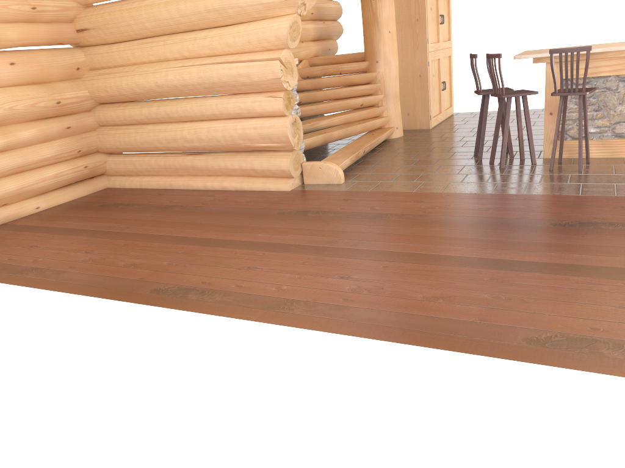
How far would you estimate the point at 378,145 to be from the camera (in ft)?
28.9

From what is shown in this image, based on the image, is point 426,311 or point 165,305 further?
point 165,305

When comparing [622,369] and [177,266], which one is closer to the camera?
[622,369]

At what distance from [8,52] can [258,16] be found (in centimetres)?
314

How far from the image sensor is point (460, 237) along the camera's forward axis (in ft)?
14.6

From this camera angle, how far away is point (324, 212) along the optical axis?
553cm

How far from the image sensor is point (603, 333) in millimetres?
2884

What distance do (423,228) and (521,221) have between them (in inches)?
32.9

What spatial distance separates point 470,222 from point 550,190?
124cm

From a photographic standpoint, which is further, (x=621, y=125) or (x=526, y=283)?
(x=621, y=125)

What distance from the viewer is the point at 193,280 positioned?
4.20m

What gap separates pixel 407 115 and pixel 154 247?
6224mm

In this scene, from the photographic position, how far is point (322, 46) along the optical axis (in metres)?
9.64

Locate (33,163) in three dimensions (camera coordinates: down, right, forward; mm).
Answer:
(-896, -3547, 6876)

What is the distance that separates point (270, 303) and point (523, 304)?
63.5 inches

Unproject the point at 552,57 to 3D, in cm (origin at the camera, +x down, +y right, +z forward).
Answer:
(-187, 254, 573)

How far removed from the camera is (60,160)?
23.9 ft

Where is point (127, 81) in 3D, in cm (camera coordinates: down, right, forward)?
(-198, -240, 705)

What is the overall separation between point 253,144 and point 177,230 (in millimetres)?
1647

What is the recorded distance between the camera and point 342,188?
252 inches

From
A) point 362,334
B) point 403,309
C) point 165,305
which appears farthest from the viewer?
point 165,305

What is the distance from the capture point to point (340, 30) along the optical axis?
10258 mm

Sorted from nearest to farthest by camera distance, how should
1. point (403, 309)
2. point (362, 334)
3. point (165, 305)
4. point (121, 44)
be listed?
point (362, 334) → point (403, 309) → point (165, 305) → point (121, 44)
